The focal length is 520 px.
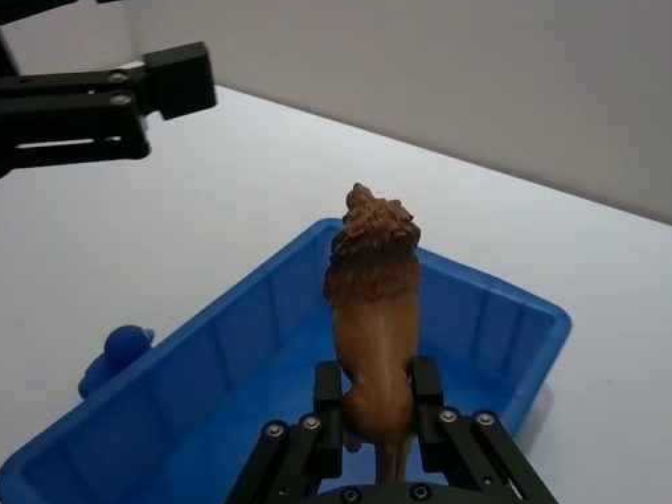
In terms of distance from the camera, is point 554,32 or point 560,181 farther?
point 560,181

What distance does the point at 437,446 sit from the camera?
0.474 feet

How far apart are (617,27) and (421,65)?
196 mm

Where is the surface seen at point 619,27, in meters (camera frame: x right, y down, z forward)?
(0.238, -0.189, 0.418)

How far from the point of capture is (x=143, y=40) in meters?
0.834

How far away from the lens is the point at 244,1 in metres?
0.659

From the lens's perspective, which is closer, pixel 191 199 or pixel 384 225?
pixel 384 225

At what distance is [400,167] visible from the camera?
56.3 cm

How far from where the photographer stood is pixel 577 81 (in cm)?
46.2

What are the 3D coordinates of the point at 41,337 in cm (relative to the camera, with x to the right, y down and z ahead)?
(-21.7, 6.4, 39.5)

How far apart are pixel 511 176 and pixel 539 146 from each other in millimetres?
43

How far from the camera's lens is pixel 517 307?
0.991 ft

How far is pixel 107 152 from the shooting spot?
0.148 m

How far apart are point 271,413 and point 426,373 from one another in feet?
0.608

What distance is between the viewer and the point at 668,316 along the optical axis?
382 millimetres

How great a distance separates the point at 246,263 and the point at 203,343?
0.156 m

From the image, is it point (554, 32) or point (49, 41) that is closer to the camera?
point (554, 32)

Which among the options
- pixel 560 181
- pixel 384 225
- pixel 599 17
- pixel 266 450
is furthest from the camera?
pixel 560 181

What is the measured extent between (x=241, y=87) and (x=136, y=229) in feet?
1.092

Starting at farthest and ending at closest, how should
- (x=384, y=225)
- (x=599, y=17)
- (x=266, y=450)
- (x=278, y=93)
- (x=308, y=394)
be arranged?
1. (x=278, y=93)
2. (x=599, y=17)
3. (x=308, y=394)
4. (x=384, y=225)
5. (x=266, y=450)

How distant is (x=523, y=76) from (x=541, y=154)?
0.082 meters

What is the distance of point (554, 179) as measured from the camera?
1.720 ft

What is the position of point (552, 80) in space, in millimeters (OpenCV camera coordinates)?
(203, -162, 476)
